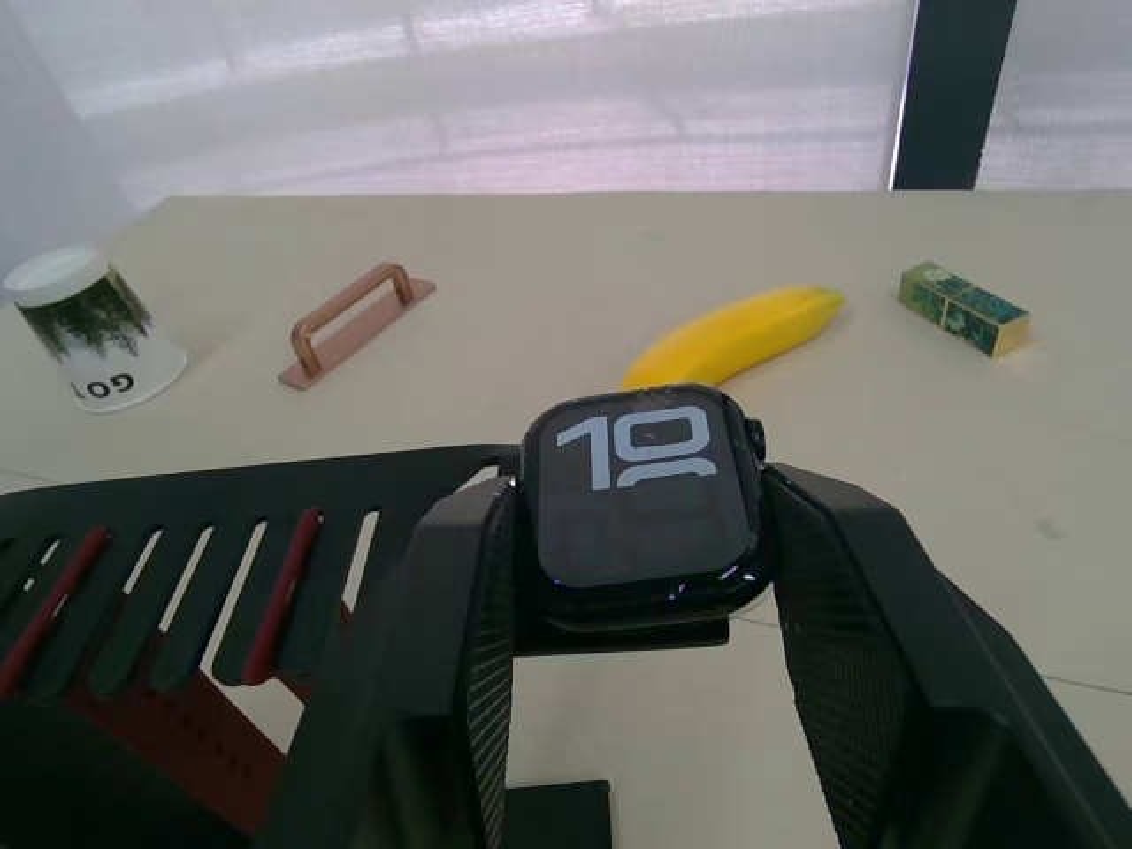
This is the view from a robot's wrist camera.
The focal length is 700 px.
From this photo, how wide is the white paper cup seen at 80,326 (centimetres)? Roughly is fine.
About 6 centimetres.
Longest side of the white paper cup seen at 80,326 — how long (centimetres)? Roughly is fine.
About 11 centimetres.
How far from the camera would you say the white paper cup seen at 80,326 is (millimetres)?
About 444 millimetres.
